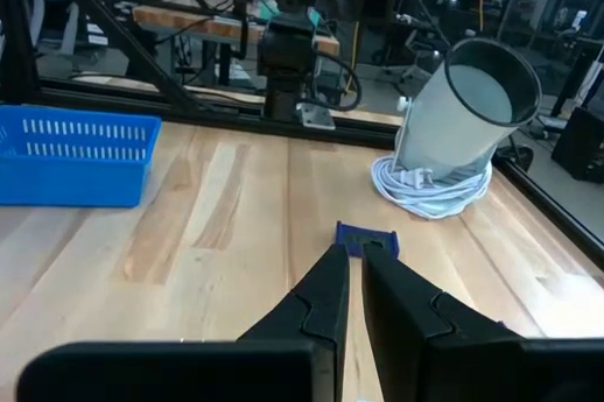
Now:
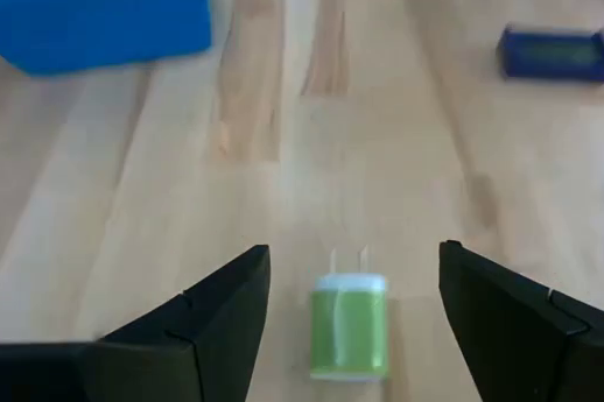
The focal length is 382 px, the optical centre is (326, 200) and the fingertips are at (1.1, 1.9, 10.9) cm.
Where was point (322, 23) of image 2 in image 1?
[222, 203]
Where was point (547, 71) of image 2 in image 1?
[359, 250]
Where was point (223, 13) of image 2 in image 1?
[153, 186]
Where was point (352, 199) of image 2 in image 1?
[210, 317]
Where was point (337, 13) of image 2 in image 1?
[234, 199]
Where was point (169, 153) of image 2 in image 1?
[82, 270]
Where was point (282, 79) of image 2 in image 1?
[183, 234]
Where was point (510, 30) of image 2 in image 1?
[341, 222]
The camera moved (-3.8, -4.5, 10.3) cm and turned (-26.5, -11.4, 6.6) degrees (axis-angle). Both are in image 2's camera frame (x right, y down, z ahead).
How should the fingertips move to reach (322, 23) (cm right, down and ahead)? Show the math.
In image 1: (222, 203)
Lens distortion: small
With the camera's turn undone = (222, 203) rotated by (26.5, 11.4, -6.6) degrees = (285, 25)
Parallax in x = 285 - 322 = -37 px
Pixels from centre = 285 - 326 = -41 px
Depth = (focal length * move right - pixels from centre * move ahead) / parallax = (382 * (-3.8) - (-41) * 10.3) / (-37) = (-1451.6 - (-422.3)) / (-37) = -1029.3 / (-37) = 27.8 cm
Right of the camera = (x - centre x) * depth / focal length = (322 - 326) * 27.8 / 382 = -0.3 cm
Down from the camera = (y - centre y) * depth / focal length = (23 - 200) * 27.8 / 382 = -12.9 cm
Offset = (right, down, depth) - fingertips = (-0.3, -12.9, 27.8) - (1.1, 1.9, 10.9) = (-1.4, -14.8, 16.9) cm
Between the fingers? no
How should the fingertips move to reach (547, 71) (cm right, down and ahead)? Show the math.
In image 1: (359, 250)
Lens distortion: small
With the camera's turn undone = (359, 250) rotated by (26.5, 11.4, -6.6) degrees = (438, 57)
Parallax in x = 438 - 547 = -109 px
Pixels from centre = 438 - 326 = 112 px
Depth = (focal length * move right - pixels from centre * move ahead) / parallax = (382 * (-3.8) - 112 * 10.3) / (-109) = (-1451.6 - 1153.6) / (-109) = -2605.2 / (-109) = 23.9 cm
Right of the camera ~ 14.0 cm
Down from the camera ~ -8.2 cm
Offset = (right, down, depth) - fingertips = (14.0, -8.2, 23.9) - (1.1, 1.9, 10.9) = (12.9, -10.1, 13.0) cm
Between the fingers? no
